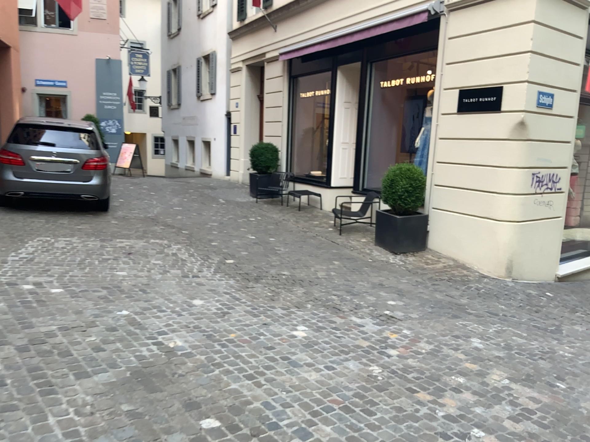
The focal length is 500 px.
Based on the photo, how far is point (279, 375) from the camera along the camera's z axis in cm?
323

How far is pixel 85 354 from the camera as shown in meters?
3.16

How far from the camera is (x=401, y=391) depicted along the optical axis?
3.24m

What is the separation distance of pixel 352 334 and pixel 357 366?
2.26 ft

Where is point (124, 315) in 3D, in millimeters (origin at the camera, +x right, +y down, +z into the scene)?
(-1323, 753, 3969)

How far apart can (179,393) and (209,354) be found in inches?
23.9

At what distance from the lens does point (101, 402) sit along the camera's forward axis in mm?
2604

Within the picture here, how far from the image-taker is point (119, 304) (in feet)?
13.9

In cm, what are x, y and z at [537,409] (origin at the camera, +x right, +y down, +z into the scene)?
(162, 124, 326)

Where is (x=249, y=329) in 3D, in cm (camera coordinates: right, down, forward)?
(-33, 87, 401)

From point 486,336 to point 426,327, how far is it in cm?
55

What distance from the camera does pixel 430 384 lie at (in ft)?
11.2

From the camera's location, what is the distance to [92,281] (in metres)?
4.85

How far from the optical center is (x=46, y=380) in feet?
9.10

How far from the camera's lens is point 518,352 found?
14.1 feet
